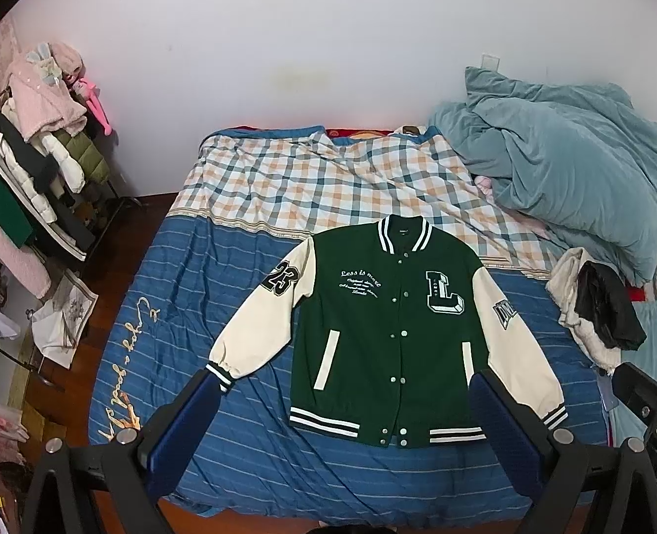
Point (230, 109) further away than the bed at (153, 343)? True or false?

True.

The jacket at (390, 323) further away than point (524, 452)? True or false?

True.

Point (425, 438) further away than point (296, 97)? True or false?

False.

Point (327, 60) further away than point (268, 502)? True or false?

True.

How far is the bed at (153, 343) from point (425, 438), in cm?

About 75.8 centimetres.

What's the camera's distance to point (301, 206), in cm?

About 102.5 centimetres.

